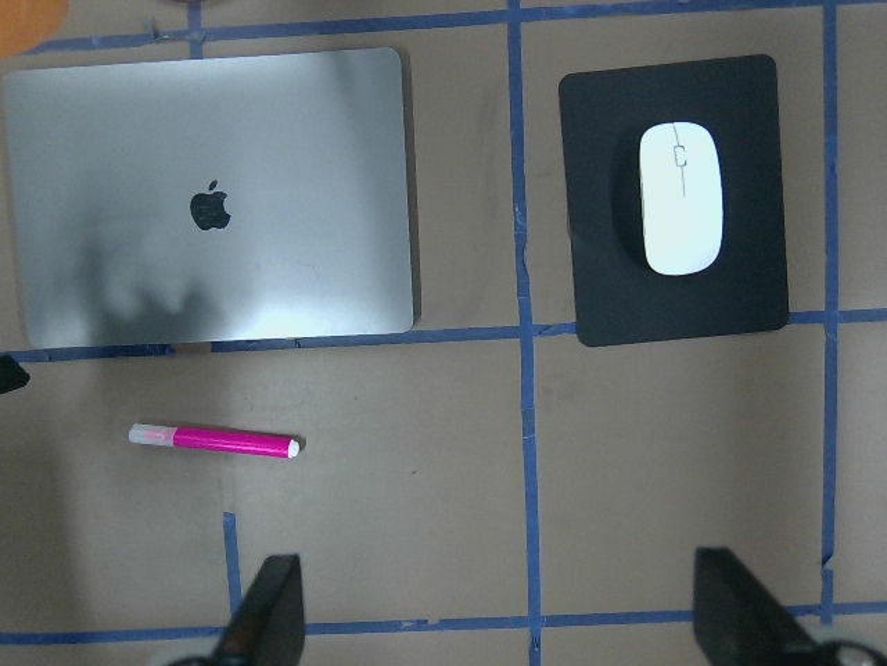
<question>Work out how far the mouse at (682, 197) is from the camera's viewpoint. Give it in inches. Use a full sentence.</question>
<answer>The range from the camera to the mouse at (682, 197) is 18.4 inches.</answer>
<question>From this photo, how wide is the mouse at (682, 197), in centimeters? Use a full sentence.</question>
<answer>For the mouse at (682, 197), the width is 5.7 centimeters.</answer>
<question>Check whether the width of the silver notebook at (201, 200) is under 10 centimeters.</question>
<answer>Nope.</answer>
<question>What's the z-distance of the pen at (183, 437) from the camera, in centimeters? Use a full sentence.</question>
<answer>The camera sees the pen at (183, 437) at a depth of 49.9 centimeters.</answer>
